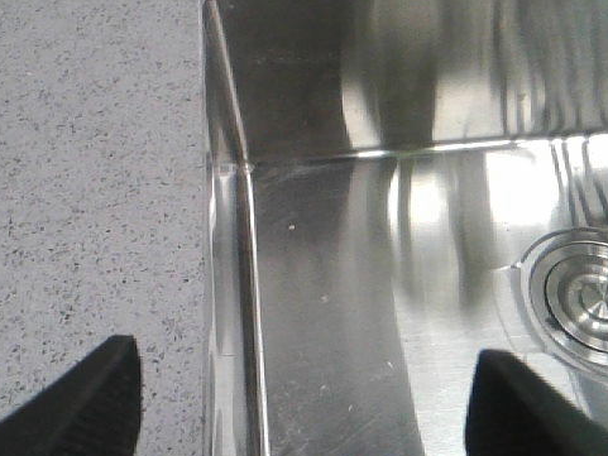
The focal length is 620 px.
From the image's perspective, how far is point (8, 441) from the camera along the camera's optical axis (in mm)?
79

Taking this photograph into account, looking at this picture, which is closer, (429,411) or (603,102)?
(429,411)

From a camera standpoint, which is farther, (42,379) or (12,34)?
(12,34)

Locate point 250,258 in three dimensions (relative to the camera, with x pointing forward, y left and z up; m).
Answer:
(0.507, 0.043, -0.025)

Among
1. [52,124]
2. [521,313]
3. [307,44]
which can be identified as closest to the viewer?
[52,124]

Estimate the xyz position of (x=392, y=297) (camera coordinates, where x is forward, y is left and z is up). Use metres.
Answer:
(0.502, -0.070, -0.055)

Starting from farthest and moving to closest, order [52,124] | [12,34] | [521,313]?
[521,313] > [12,34] > [52,124]

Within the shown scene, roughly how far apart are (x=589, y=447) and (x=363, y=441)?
0.382 meters

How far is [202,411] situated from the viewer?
10.39 inches

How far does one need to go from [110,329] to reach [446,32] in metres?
0.328

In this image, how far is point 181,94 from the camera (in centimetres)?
34.8

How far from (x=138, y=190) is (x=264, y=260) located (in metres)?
0.208

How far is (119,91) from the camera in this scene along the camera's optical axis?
347 millimetres

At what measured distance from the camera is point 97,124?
335 millimetres

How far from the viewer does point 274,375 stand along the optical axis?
464mm

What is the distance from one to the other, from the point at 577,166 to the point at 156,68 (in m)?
0.395

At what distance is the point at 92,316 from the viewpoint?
0.281m

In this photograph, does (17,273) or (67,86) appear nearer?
(17,273)

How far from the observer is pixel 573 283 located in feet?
1.702

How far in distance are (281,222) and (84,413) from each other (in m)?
0.443

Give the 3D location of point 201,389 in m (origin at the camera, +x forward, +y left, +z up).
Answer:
(0.267, 0.044, -0.069)

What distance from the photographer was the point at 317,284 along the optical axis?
0.503 metres

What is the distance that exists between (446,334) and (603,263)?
0.150 m
